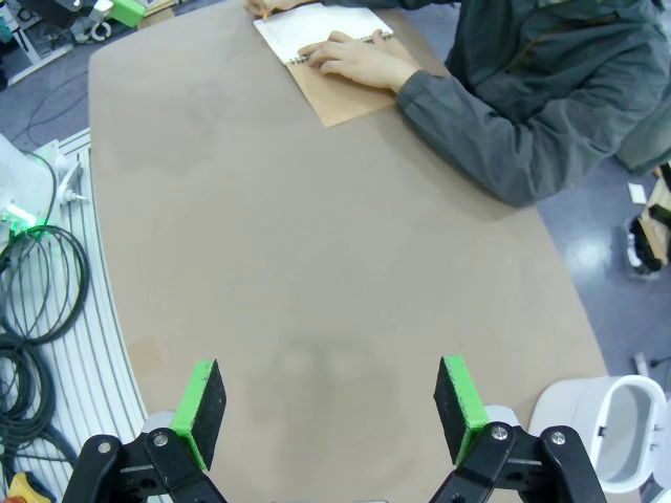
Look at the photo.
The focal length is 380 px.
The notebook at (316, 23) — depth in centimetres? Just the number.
58.2
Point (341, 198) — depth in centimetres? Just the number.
49.1
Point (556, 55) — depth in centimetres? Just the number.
44.2
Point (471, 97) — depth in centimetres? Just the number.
46.0
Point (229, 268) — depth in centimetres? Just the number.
45.6
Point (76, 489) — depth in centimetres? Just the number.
6.2
